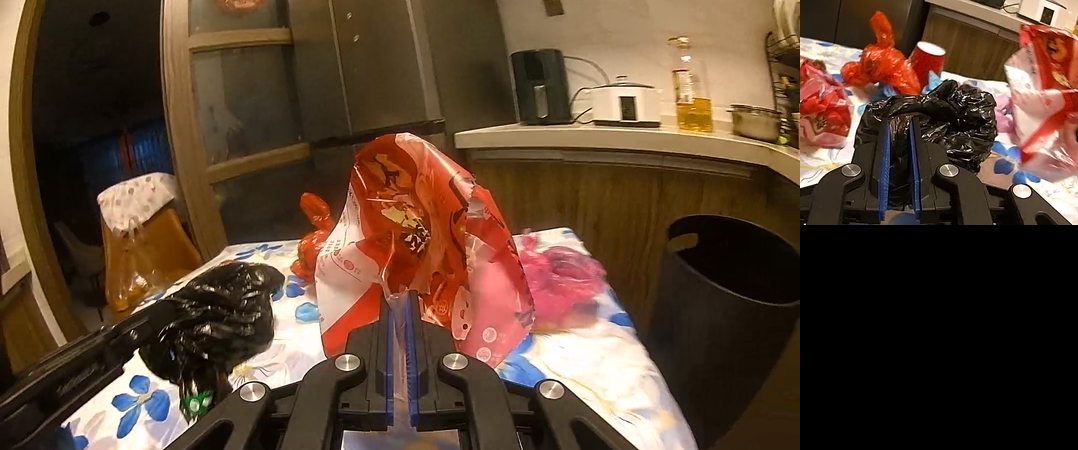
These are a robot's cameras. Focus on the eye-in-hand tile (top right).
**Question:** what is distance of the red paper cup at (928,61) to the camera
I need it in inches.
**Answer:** 15in

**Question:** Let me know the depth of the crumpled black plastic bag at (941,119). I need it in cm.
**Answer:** 15cm

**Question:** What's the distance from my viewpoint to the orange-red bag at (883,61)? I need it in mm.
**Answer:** 319mm

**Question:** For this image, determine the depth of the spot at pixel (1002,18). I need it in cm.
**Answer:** 87cm

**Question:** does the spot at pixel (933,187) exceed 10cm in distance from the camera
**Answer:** no

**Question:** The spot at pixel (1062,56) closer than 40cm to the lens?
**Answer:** yes

